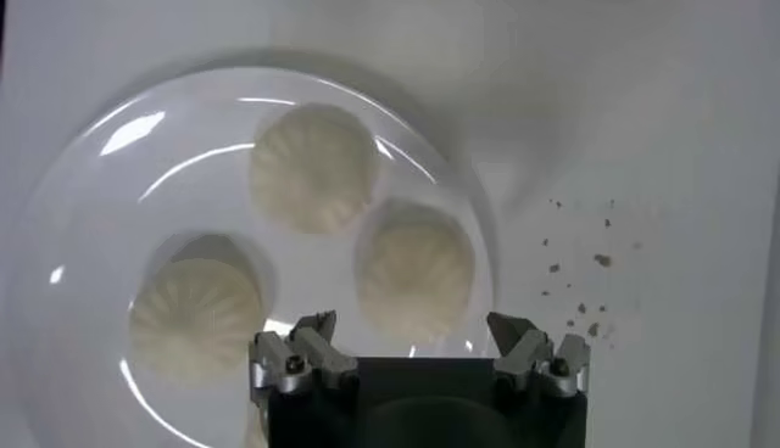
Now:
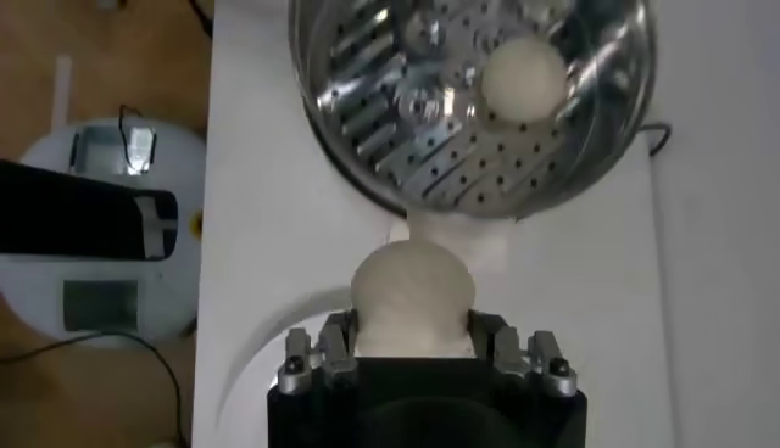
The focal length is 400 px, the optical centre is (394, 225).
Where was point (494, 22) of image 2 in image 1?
out of view
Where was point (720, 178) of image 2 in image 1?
out of view
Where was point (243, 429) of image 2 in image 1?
[58, 266]
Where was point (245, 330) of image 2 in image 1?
[78, 102]
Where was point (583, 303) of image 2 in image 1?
[662, 135]
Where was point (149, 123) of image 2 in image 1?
out of view
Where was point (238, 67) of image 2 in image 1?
out of view
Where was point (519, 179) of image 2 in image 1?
out of view
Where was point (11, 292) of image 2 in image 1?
out of view
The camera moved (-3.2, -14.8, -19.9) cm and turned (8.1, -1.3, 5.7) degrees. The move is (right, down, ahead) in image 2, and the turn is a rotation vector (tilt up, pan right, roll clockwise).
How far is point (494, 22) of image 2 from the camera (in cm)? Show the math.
Same point in image 1: out of view, so can't triangulate
Estimated depth ≈ 39.0 cm
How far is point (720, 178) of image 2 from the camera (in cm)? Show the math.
Same point in image 1: out of view, so can't triangulate
Estimated depth ≈ 54.6 cm
